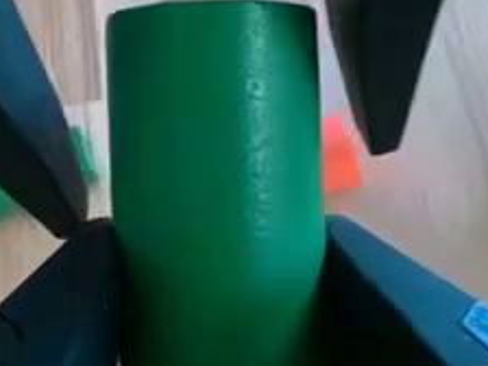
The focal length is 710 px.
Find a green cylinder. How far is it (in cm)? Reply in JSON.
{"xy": [212, 59], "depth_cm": 9.1}
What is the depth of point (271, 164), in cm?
9.1
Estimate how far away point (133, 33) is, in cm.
9.5
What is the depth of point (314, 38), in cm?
9.8
